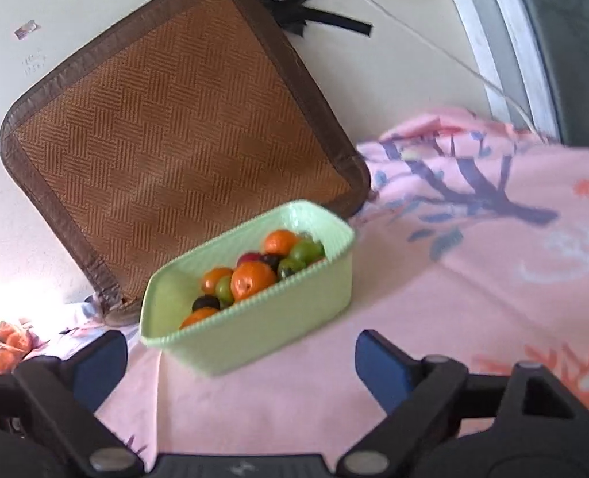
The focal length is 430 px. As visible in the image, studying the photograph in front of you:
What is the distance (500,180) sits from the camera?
1.288 feet

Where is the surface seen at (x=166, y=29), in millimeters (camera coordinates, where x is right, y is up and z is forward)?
(-147, 251, 452)

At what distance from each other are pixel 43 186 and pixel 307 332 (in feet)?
1.310

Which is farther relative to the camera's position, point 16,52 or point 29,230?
point 29,230

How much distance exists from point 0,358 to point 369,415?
1.663 feet

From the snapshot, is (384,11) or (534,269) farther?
(384,11)

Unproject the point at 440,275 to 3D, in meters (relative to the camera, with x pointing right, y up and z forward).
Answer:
(0.109, -0.027, 0.305)

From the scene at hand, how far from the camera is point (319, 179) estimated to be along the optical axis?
542 millimetres

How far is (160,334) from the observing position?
32.2cm

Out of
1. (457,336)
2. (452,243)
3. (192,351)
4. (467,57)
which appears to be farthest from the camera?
(467,57)

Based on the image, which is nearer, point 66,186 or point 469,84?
point 66,186

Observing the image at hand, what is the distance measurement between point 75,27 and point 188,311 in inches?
14.93

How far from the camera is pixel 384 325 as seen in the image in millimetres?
284

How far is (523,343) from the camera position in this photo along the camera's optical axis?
0.214 metres

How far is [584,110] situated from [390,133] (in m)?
0.275

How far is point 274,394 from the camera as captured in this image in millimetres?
265

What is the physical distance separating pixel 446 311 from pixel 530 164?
21.9cm

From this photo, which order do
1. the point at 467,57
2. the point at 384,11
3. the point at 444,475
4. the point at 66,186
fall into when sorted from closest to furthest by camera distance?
the point at 444,475
the point at 384,11
the point at 66,186
the point at 467,57

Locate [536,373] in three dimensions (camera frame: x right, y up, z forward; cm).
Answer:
(5.5, -3.0, 8.2)

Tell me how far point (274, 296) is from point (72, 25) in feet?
1.422

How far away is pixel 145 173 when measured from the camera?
0.504m

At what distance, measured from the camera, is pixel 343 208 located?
1.638ft

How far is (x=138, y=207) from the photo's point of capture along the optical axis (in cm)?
51.3
